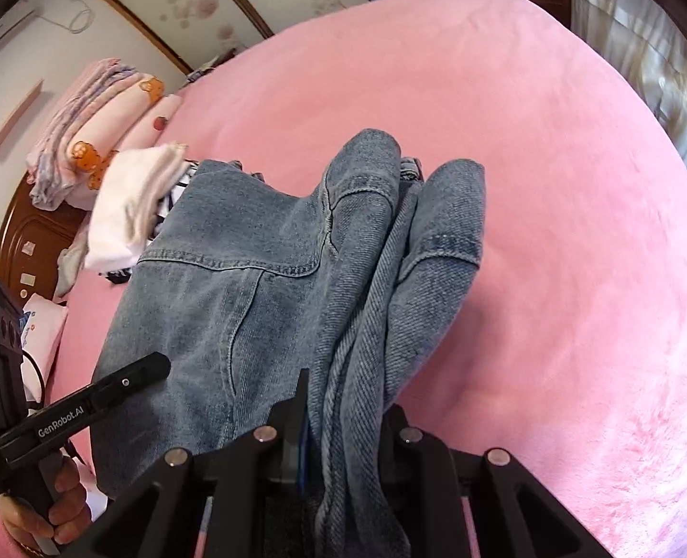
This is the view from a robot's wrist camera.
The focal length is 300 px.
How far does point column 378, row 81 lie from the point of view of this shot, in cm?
Around 45.2 centimeters.
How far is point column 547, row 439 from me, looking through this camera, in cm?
Around 16.9 centimeters.
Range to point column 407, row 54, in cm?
Around 46.6 centimeters.
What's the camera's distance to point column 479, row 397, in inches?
Around 8.2 inches.
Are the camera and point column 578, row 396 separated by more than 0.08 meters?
Yes.
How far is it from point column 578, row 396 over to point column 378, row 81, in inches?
Around 21.8 inches.
